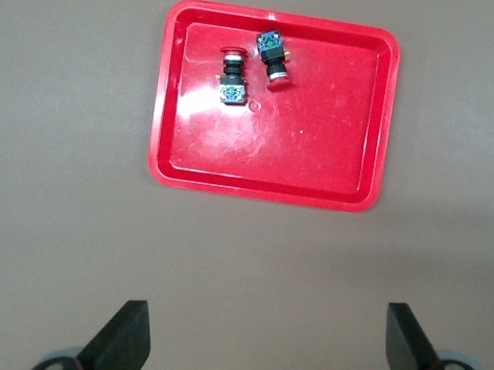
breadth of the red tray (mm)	329
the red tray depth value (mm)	603
